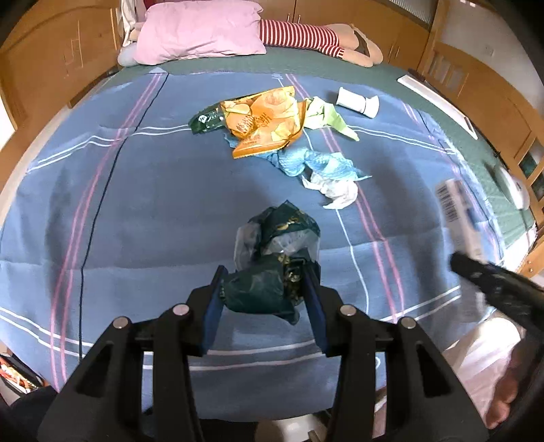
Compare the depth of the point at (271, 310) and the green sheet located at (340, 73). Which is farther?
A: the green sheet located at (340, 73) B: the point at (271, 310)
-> A
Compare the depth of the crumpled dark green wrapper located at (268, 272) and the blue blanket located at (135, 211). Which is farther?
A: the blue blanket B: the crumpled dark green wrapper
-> A
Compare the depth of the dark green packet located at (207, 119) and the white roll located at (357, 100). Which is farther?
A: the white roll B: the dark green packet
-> A
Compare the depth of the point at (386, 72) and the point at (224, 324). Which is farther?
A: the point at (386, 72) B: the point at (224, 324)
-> A
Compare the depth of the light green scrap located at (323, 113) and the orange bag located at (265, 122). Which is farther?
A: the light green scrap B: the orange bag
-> A
